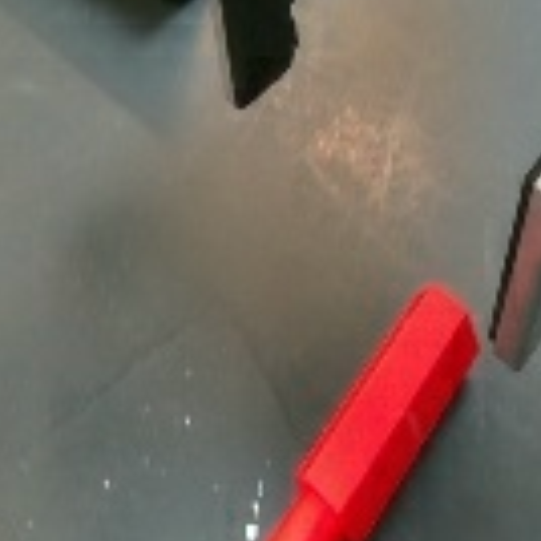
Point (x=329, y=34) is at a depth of 253 mm.
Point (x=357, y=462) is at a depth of 153 mm.
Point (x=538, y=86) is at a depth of 225 mm.
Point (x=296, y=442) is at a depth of 179 mm.
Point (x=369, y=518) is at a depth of 154 mm.
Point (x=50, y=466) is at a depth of 189 mm.
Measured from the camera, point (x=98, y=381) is 199 mm away.
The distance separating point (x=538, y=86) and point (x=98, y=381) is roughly 171 mm.
